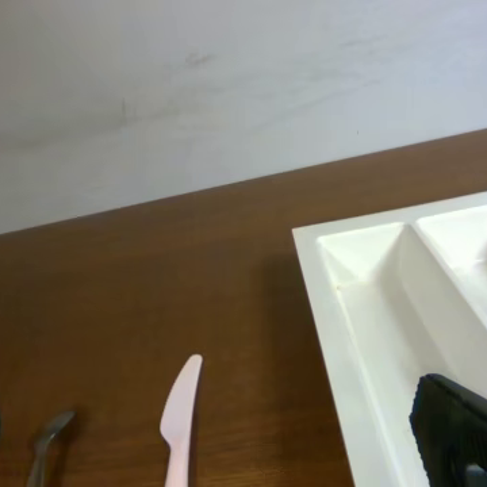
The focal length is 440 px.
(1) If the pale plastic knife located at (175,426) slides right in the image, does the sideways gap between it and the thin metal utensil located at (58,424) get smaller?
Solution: No
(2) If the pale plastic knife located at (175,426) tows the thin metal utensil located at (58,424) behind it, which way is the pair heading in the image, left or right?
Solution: Right
